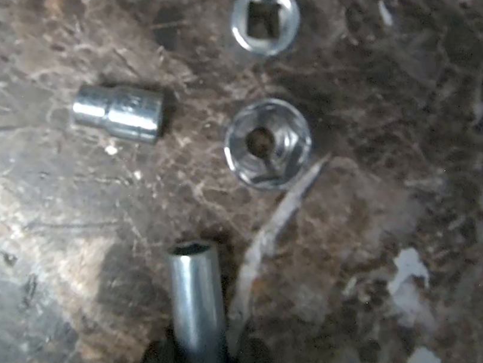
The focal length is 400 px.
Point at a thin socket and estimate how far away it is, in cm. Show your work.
Location: (124, 110)
Edges: (72, 102), (163, 119)
Apparent span = sqrt((163 - 72)^2 + (119 - 102)^2) = 93 px
Actual span ≈ 2.0 cm
Depth = focal length * actual span / apparent span = 400 * 2.0 / 93 = 8.6 cm
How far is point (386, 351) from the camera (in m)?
0.097
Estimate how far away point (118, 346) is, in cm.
9.6
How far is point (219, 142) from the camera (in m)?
0.095
